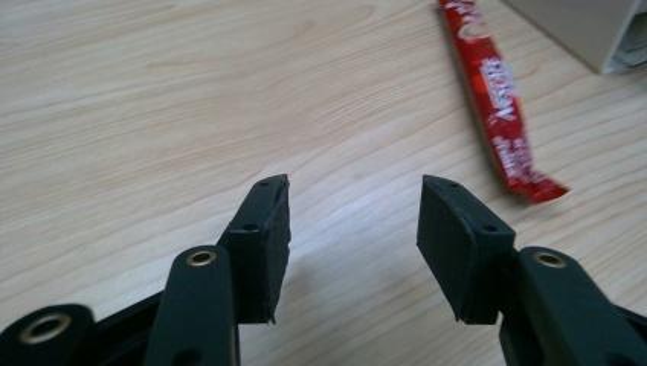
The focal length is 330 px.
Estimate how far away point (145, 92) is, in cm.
17.2
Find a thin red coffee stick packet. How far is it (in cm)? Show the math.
Position in the image: (486, 70)
Opposite edges: (477, 109), (515, 91)
Size in pixels = √((515 − 477)² + (109 − 91)²) = 42 px
Physical size ≈ 1.9 cm
Depth = focal length × physical size ÷ size in pixels = 330 × 1.9 ÷ 42 = 14.9 cm
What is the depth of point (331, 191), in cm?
13.8
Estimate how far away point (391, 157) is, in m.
0.147
